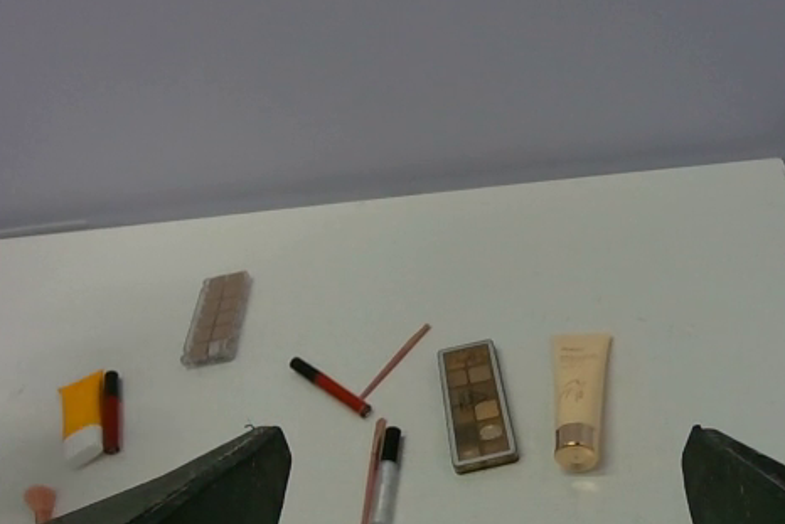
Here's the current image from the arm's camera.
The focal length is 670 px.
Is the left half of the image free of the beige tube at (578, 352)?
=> yes
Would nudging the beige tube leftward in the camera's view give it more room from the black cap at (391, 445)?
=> no
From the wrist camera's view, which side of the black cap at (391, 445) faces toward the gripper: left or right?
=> right
